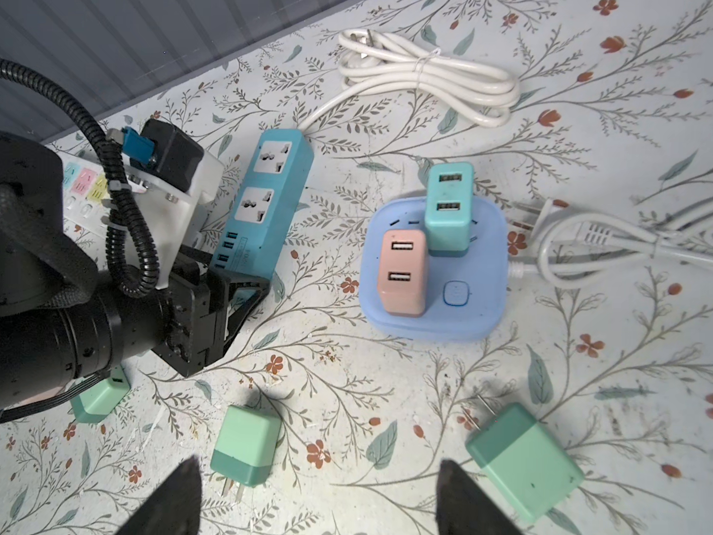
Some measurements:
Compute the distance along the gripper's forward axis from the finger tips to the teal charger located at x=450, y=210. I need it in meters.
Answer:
~0.128 meters.
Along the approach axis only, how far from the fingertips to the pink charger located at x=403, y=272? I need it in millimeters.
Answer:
~111 millimeters.
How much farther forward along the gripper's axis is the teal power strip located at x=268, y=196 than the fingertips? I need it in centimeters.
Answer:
~25.3 centimeters.
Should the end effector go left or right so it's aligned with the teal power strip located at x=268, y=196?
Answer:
Left.
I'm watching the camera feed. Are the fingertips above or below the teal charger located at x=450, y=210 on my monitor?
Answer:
Below.
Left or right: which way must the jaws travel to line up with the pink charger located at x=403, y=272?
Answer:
Right.
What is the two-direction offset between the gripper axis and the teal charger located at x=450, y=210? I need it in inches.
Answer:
3.1 inches to the right, 1.5 inches up.
